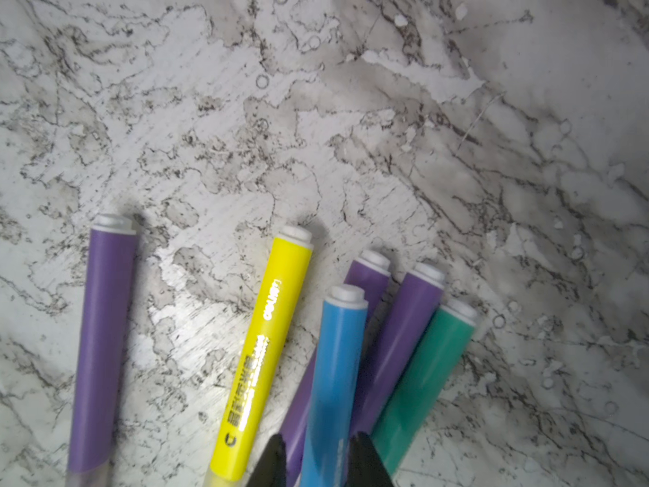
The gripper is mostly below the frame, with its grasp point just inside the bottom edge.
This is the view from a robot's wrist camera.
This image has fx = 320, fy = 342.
Question: From the fingertips, how far forward (along the gripper axis) is the blue pen near (346, 305) (centimeters)?
Answer: The blue pen near (346, 305) lies ahead of the gripper tips, along the gripper axis, by 2.7 cm.

Question: How far the fingers are from the purple pen near (112, 238) (centimeters)?
Answer: The purple pen near (112, 238) lies roughly 10.6 cm from the fingertips.

Question: Where is the blue pen near (346, 305) left-right relative to the gripper fingers, and how far (centimeters)?
Answer: Measured left/right from the fingertips, the blue pen near (346, 305) sits 0.8 cm right.

